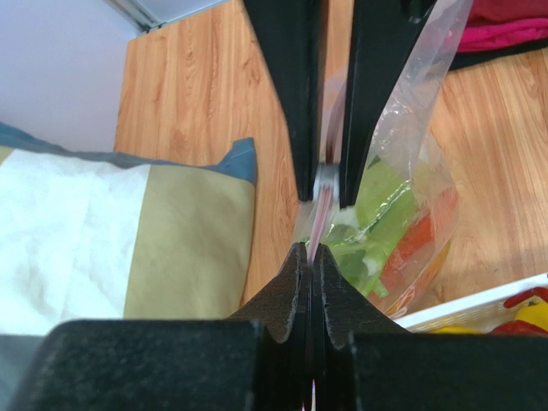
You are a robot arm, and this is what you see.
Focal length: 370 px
Question: Compared with point (232, 112), is point (297, 277) farther from the camera? Return a boolean.
Answer: false

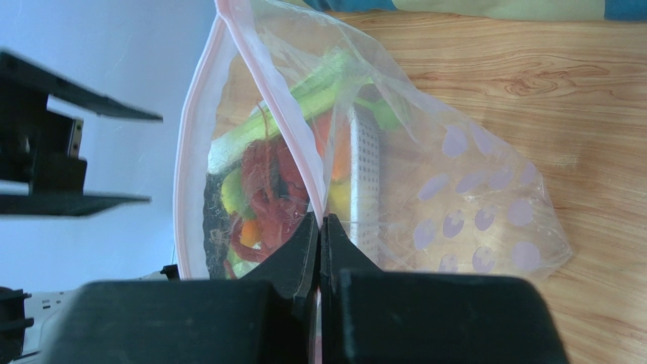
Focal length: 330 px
Question: Compared with point (588, 200), is point (461, 91) farther from the camera? Return a boolean.
Answer: true

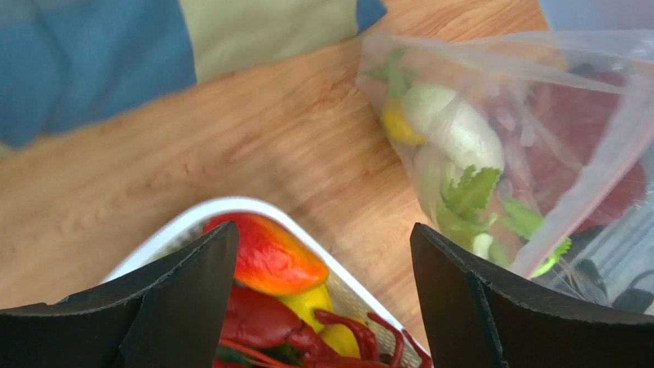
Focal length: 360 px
Question: Compared with point (170, 119), is point (392, 243) farther from the camera? Return a boolean.
Answer: true

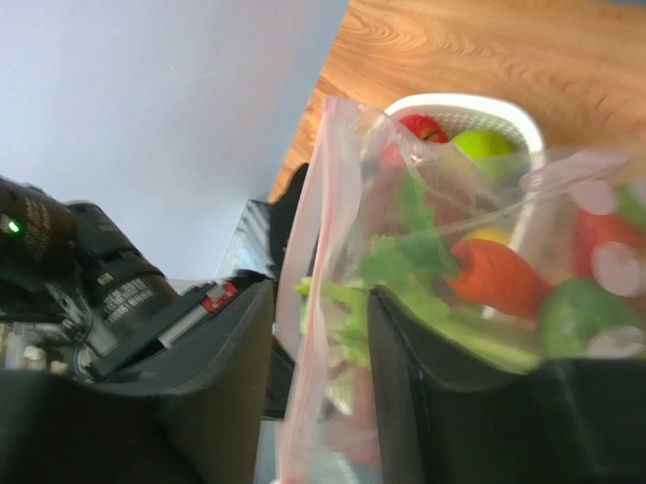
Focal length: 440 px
Question: Compared with point (37, 171), is point (7, 263) farther from the camera? Return a boolean.
Answer: false

